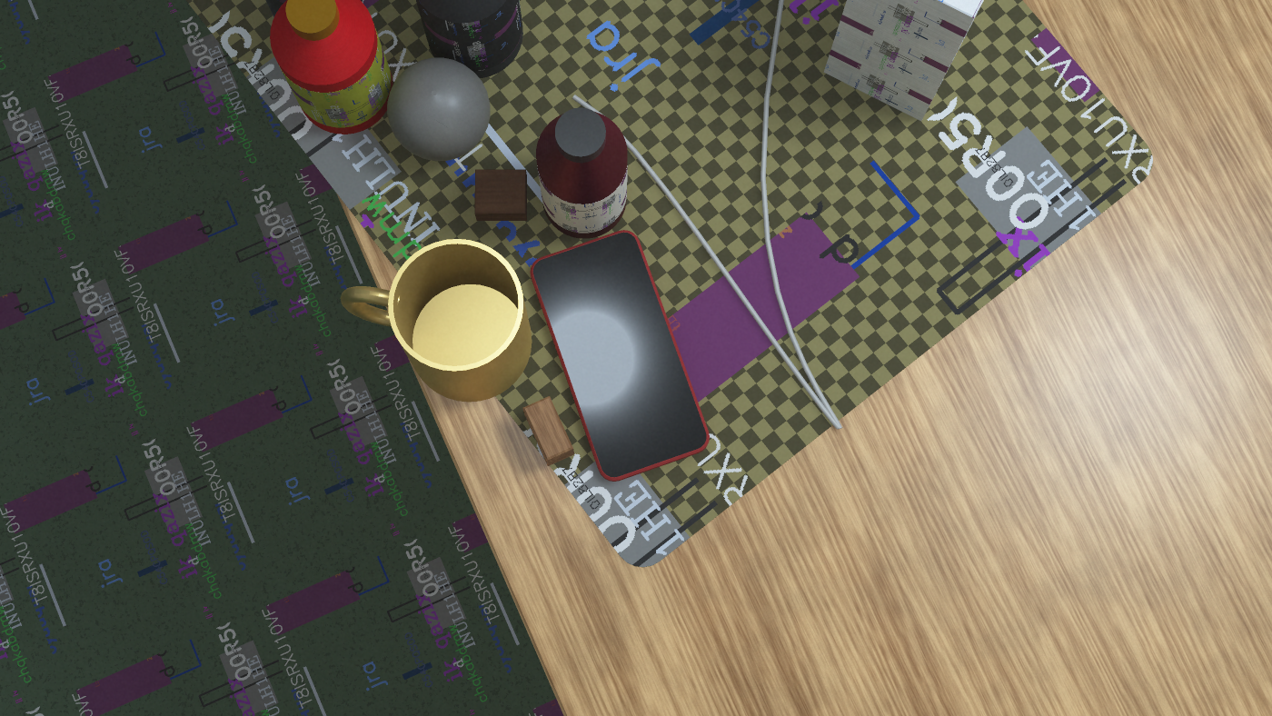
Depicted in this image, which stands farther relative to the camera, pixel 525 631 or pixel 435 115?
pixel 525 631

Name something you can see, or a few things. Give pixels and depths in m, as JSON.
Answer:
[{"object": "phone", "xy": [619, 355], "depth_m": 1.229}, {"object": "ball", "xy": [438, 109], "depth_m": 1.200}]

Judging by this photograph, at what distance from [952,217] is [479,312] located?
319mm

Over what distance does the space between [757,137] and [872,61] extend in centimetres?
9.8

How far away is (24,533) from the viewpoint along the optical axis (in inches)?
73.65

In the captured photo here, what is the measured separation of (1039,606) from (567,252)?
1.247ft

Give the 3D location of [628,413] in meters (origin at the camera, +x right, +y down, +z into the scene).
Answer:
(-0.005, 0.036, 1.222)

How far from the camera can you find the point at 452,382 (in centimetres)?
116.0

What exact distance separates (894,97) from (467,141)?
0.929ft

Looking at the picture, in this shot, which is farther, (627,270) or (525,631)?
(525,631)

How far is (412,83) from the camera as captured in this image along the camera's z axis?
1205 mm

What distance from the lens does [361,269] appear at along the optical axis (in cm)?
192.4

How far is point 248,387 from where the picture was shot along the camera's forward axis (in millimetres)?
1900

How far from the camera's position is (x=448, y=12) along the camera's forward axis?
1.15 meters

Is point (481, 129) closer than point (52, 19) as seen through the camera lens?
Yes

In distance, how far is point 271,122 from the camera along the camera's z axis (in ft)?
6.40

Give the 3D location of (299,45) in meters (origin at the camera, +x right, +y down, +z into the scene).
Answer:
(-0.204, -0.189, 1.147)

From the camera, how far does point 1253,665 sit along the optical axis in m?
1.21
